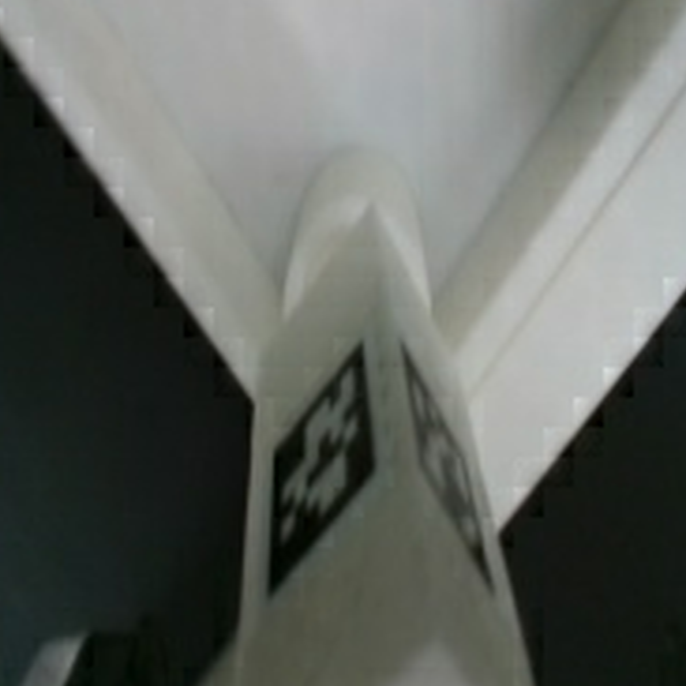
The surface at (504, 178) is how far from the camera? Looks like 0.151 m.
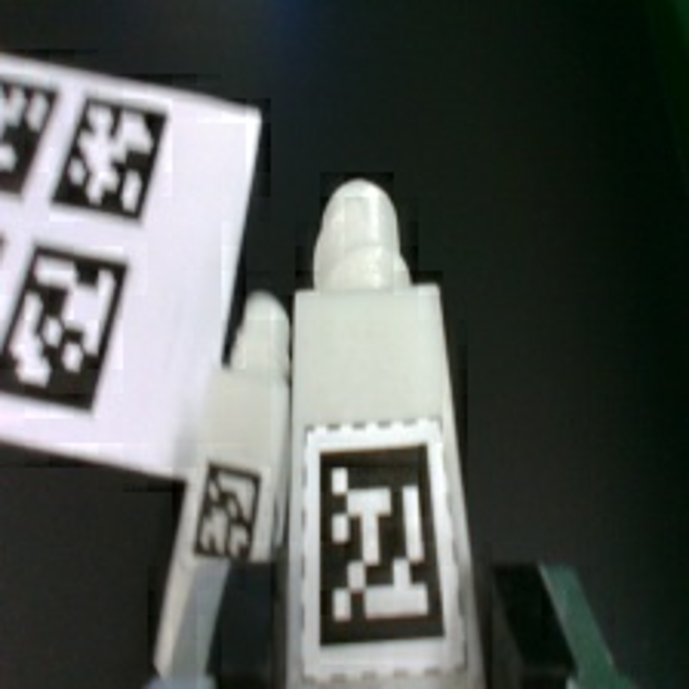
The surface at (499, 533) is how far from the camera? Looks like 0.206 m.
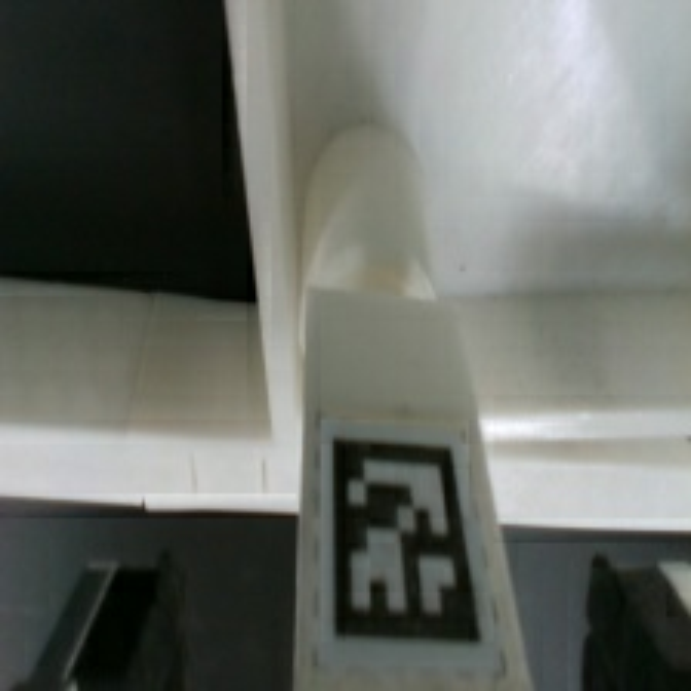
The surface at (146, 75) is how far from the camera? Looks like 0.115 m.
